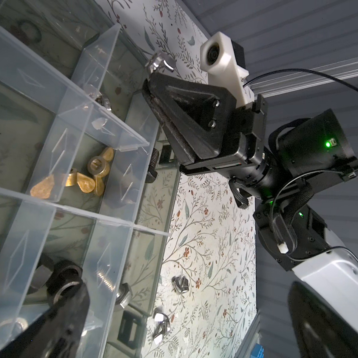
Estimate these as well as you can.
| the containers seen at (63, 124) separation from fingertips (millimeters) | 150 |
